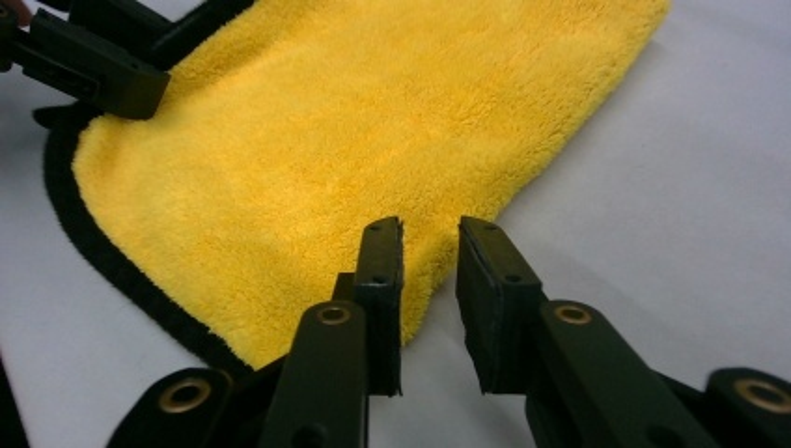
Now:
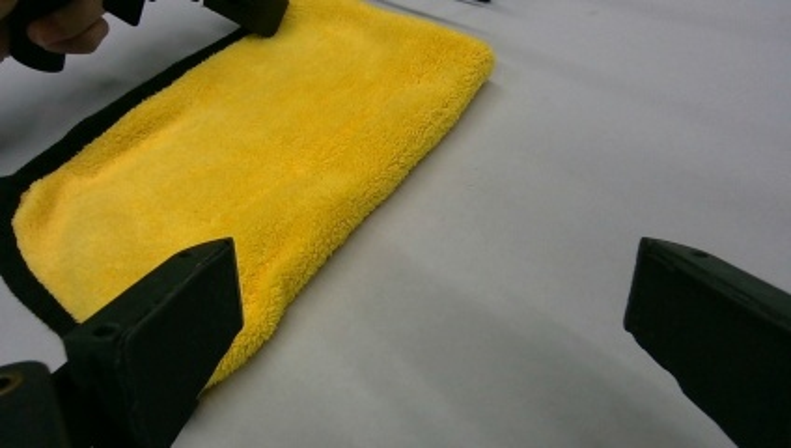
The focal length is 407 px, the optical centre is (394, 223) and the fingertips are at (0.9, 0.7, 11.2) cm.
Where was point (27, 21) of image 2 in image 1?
out of view
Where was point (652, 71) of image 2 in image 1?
out of view
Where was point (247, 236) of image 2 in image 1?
[382, 209]
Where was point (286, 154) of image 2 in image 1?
[412, 107]
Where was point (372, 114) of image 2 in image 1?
[520, 67]
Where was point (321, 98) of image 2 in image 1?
[449, 41]
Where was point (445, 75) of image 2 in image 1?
[608, 26]
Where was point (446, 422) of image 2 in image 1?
out of view
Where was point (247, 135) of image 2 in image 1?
[357, 80]
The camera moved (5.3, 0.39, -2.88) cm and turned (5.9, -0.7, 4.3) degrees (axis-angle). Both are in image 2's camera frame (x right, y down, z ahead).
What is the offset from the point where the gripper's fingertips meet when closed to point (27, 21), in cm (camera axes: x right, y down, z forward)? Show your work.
Match in image 1: out of view, so can't triangulate
Estimated depth ≈ 21.3 cm
Right of the camera ≈ -19.4 cm
Down from the camera ≈ -10.7 cm
From the fingertips = (right, down, depth) - fingertips = (-19.4, -10.7, 21.3) - (0.9, 0.7, 11.2) = (-20.3, -11.4, 10.1) cm
If I closed now, would that point be between the fingertips? no
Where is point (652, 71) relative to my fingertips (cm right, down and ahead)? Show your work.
Match in image 1: out of view, so can't triangulate
Estimated depth ≈ 18.3 cm
Right of the camera = (x - centre x) · depth / focal length = (652 - 394) · 18.3 / 407 = 11.6 cm
Down from the camera = (y - centre y) · depth / focal length = (71 - 223) · 18.3 / 407 = -6.8 cm
From the fingertips = (right, down, depth) - fingertips = (11.6, -6.8, 18.3) - (0.9, 0.7, 11.2) = (10.7, -7.5, 7.1) cm
If I closed now, would that point be between the fingertips? no
